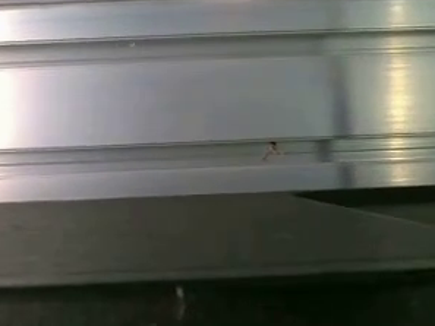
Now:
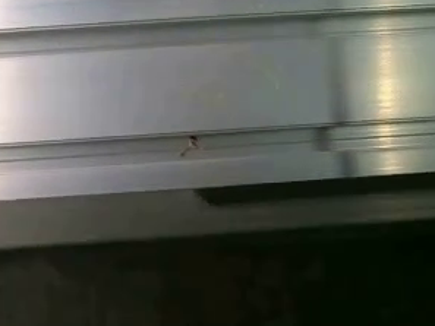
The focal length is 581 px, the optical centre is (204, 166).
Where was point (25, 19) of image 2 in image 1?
[43, 32]
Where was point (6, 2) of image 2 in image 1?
[26, 15]
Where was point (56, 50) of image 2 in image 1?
[75, 64]
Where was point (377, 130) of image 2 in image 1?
[386, 147]
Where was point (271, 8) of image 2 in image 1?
[286, 26]
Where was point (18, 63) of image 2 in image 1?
[37, 76]
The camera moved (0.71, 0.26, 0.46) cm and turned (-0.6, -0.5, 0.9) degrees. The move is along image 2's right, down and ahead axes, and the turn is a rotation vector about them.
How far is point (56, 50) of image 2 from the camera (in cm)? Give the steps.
Match in image 1: (75, 64)
Lens distortion: small
With the camera's turn undone = (75, 64) rotated by (0.6, 0.5, -0.9) degrees = (78, 60)
Parallax in x = 78 - 56 = 22 px
Pixels from centre = 78 - 204 = -126 px
Depth = (focal length * move right - pixels from centre * move ahead) / parallax = (581 * 0.71 - (-126) * 0.46) / 22 = (412.51 - (-57.96)) / 22 = 470.47 / 22 = 21.4 cm
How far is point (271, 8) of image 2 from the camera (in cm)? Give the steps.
Match in image 1: (286, 26)
Lens distortion: small
With the camera's turn undone = (286, 26) rotated by (0.6, 0.5, -0.9) degrees = (289, 18)
Parallax in x = 289 - 271 = 18 px
Pixels from centre = 289 - 204 = 85 px
Depth = (focal length * move right - pixels from centre * move ahead) / parallax = (581 * 0.71 - 85 * 0.46) / 18 = (412.51 - 39.1) / 18 = 373.41 / 18 = 20.7 cm
